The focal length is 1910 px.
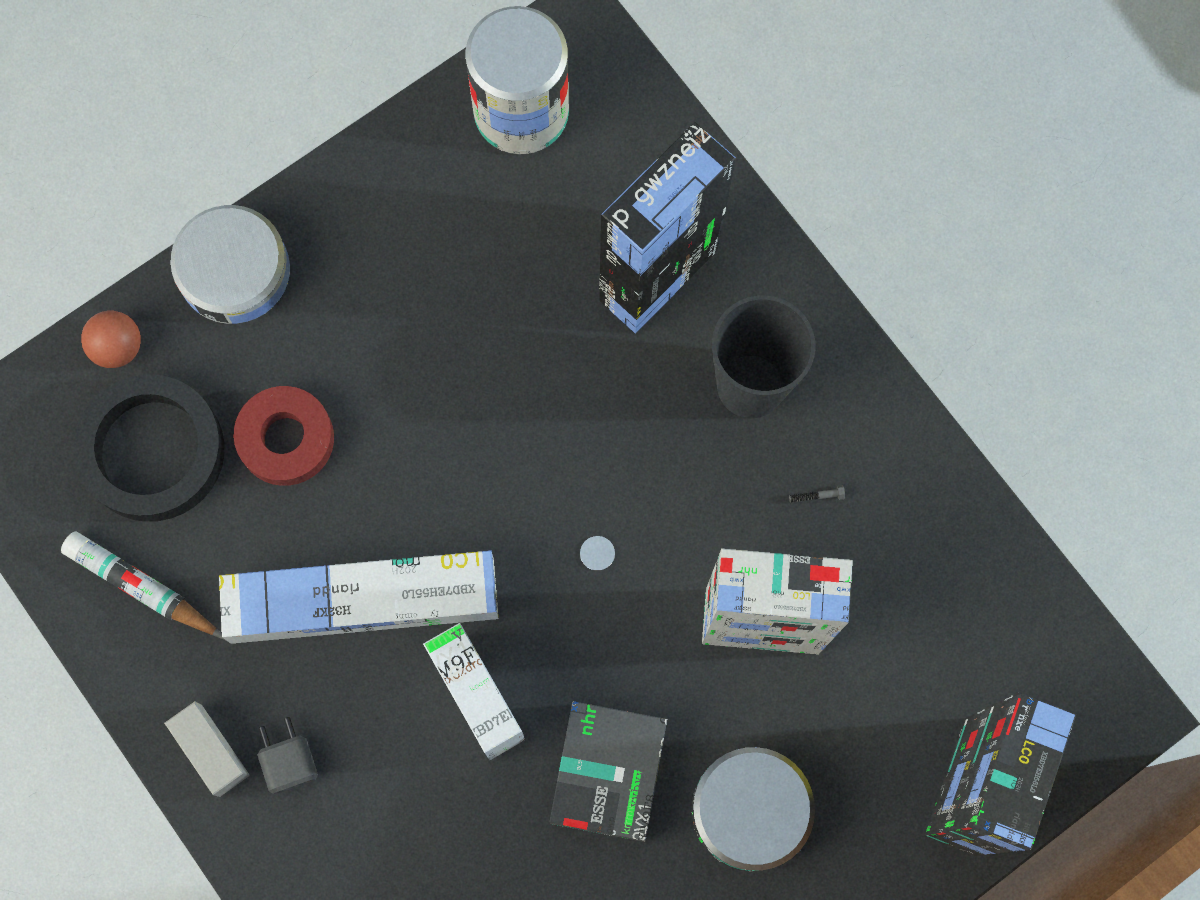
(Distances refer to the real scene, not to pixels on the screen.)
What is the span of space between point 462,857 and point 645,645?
0.656 feet

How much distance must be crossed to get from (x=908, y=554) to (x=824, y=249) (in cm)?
105.4

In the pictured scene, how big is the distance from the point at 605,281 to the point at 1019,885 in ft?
1.871

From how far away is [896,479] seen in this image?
1423 millimetres

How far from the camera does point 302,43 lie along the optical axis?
2469 millimetres

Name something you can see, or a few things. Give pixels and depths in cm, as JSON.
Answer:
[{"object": "cup", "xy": [760, 354], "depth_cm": 143.4}]

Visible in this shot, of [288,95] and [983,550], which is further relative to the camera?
[288,95]

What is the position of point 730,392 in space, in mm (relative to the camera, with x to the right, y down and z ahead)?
(93, -41, 1361)

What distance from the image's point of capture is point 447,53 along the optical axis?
8.095 feet

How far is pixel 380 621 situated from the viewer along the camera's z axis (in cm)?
135.9

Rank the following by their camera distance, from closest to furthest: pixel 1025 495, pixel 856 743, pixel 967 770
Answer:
pixel 967 770
pixel 856 743
pixel 1025 495

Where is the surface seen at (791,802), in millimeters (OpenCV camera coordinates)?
(134, 246, 1333)

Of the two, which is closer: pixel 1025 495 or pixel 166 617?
pixel 166 617

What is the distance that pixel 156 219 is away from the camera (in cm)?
241.3

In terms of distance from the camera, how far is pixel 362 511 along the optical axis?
1.414 metres

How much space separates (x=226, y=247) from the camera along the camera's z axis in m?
1.424

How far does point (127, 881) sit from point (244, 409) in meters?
1.013

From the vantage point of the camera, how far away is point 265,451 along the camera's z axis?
1405 mm
